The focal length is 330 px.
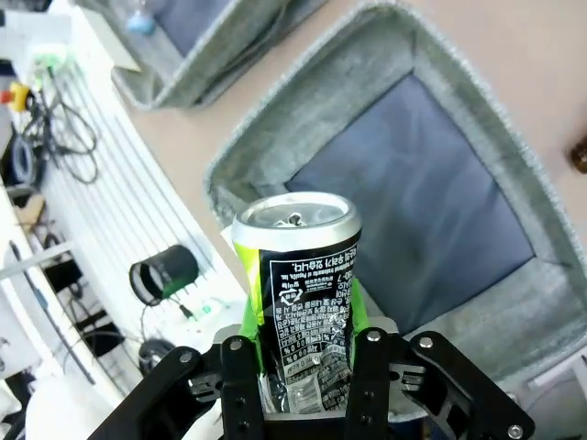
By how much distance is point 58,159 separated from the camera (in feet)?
2.151

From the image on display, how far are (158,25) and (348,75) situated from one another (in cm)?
25.6

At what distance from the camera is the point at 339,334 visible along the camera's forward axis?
4.74 inches

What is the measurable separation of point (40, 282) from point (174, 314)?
349 millimetres

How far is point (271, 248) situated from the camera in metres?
0.107

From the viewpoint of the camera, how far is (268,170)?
1.021 ft

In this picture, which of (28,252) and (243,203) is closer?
(243,203)

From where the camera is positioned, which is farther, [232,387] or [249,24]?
[249,24]

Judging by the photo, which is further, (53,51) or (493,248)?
(53,51)

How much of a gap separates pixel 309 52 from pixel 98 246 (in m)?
0.668

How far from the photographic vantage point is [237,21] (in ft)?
0.743

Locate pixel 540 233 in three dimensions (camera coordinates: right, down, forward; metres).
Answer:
(0.209, 0.006, 0.234)

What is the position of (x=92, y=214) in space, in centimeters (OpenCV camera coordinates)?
(-45.9, -2.5, 64.6)

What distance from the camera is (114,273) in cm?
65.9

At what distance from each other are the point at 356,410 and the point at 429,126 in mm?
248

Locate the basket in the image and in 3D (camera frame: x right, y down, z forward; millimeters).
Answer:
[367,50], at (52, -132, 224)

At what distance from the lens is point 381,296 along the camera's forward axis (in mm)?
317

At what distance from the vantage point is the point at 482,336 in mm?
257

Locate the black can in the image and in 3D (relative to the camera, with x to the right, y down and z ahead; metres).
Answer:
(298, 279), at (0.000, 0.018, 0.111)
